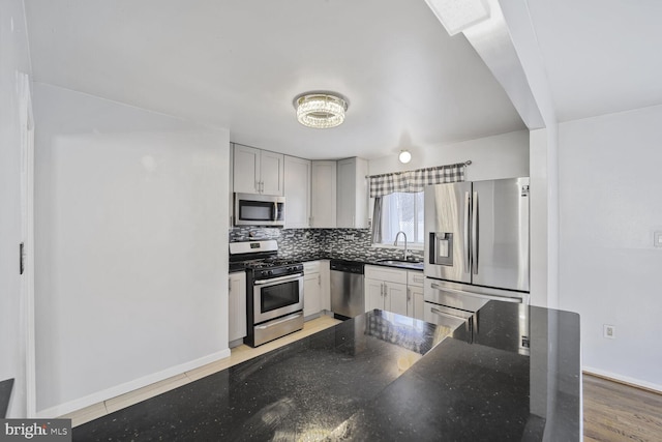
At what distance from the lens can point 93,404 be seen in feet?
7.05

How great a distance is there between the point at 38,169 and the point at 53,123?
1.10 feet

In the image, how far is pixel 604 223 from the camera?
8.41ft

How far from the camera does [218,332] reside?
115 inches

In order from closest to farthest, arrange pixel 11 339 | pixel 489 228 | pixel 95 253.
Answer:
pixel 11 339
pixel 95 253
pixel 489 228

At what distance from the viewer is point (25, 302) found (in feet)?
5.51

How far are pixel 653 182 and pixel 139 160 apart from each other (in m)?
4.25

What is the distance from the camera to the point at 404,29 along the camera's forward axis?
1.40 meters

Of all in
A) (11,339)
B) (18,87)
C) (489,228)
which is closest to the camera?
(11,339)

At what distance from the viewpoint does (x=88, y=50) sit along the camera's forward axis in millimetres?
1589

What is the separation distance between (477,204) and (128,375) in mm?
3367

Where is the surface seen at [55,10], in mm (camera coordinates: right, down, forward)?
(-1246, -949, 1297)

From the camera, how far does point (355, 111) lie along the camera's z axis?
95.8 inches

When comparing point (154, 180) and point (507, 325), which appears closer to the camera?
point (507, 325)

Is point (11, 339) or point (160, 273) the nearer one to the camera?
point (11, 339)

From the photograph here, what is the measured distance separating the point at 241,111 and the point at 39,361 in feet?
7.54

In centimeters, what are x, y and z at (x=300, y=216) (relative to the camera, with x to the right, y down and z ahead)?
(-45, -6, 425)

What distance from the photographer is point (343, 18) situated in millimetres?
1325

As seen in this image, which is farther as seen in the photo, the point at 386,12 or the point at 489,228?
the point at 489,228

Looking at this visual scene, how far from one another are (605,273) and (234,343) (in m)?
3.72

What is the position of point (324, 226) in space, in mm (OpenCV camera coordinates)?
(-102, 79, 4359)

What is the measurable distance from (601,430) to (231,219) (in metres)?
3.62

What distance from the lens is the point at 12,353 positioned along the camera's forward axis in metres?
0.93
